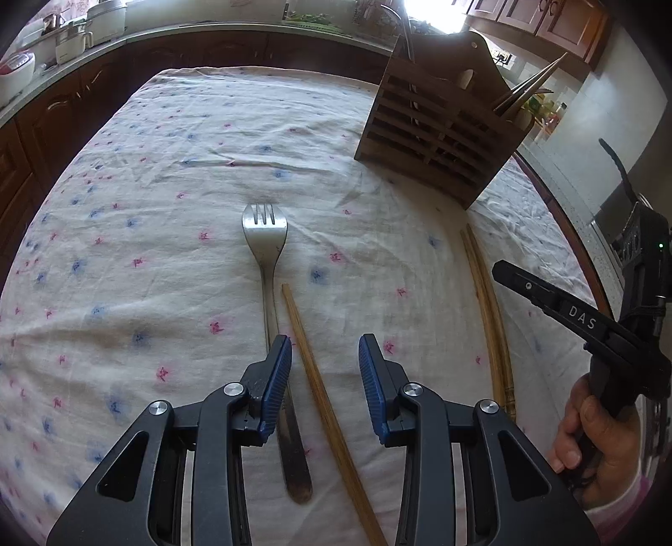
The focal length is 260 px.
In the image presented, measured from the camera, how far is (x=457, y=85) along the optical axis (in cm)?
15.4

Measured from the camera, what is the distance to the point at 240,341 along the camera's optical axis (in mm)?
126

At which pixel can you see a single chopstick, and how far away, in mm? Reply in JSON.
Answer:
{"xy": [325, 403], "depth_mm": 120}

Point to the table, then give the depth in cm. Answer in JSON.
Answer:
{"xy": [125, 251], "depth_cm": 13.1}

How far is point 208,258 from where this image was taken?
14.5 cm

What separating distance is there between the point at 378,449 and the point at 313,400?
0.045m

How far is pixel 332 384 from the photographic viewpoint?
0.127 meters

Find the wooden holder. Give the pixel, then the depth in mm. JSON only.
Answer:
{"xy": [437, 139], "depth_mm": 204}

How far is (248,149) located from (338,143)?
0.098 m

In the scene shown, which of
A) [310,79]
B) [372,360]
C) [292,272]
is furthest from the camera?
[310,79]

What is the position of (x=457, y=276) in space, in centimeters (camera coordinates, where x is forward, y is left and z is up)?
(19.1, -10.9, -0.1)

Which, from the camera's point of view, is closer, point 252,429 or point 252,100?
point 252,429

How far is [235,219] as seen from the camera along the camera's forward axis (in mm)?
166

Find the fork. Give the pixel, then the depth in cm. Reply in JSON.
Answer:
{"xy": [269, 294], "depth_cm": 14.4}

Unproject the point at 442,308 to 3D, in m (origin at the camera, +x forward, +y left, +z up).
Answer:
(0.171, -0.085, -0.023)

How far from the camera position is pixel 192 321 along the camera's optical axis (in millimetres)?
124

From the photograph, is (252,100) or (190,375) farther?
(252,100)

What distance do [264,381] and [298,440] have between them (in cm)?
5.3

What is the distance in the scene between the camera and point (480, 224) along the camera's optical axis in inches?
9.73

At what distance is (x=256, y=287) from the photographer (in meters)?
0.144

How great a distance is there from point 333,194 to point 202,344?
14.9 cm
